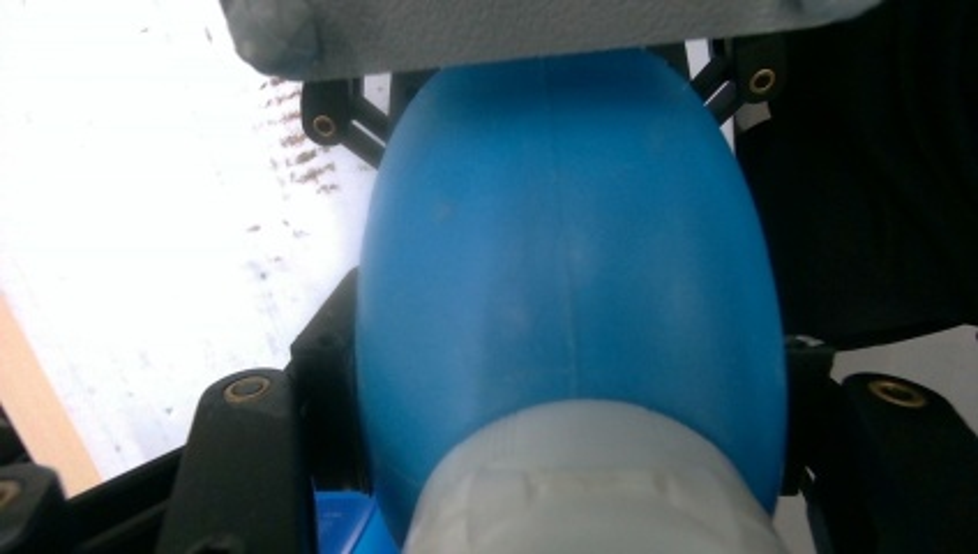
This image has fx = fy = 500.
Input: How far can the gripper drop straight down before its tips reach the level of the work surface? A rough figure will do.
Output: 18 centimetres
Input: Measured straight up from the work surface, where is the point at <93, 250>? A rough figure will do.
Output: 0 centimetres
